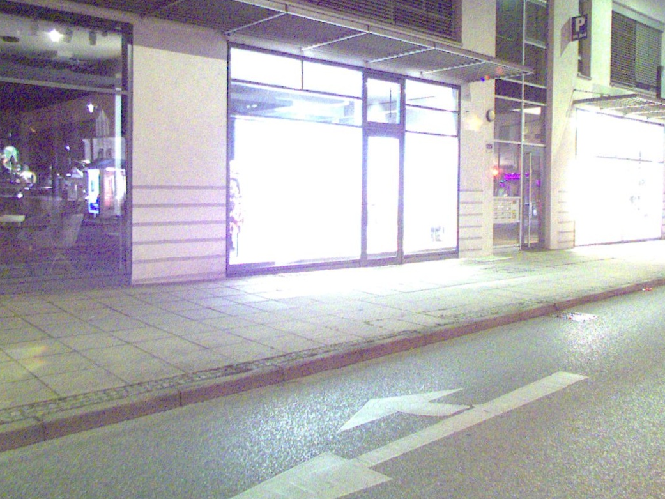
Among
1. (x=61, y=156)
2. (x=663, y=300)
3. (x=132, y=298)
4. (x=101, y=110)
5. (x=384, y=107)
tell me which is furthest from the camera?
(x=384, y=107)

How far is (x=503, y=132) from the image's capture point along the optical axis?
17453 millimetres

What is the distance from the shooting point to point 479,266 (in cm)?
1217

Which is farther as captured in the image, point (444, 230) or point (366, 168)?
point (444, 230)

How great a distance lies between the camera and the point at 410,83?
12.9 metres

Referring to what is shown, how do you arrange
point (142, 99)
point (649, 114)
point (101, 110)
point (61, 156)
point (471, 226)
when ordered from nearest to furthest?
point (142, 99) → point (101, 110) → point (61, 156) → point (471, 226) → point (649, 114)

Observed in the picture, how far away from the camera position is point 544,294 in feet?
30.4

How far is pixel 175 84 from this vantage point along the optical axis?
8.75 metres

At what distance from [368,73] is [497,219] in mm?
5339

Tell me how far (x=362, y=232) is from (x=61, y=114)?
6661 mm

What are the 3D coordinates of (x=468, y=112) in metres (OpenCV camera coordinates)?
(2.87, -2.82, 13.78)

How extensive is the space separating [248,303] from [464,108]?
311 inches

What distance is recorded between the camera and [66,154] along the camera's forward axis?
12221 mm

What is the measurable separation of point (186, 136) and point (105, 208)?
3.09 m

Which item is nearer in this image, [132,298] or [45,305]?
[45,305]

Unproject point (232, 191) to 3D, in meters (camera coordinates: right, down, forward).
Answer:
(-1.62, -0.90, 10.14)

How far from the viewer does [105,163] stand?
1107cm

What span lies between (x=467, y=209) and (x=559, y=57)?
5227mm

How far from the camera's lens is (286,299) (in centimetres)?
807

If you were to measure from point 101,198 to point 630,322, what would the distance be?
844cm

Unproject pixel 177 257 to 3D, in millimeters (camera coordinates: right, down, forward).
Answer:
(-2238, 119, 8969)

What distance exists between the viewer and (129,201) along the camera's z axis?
8370 mm

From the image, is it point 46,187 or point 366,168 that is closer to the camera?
point 366,168
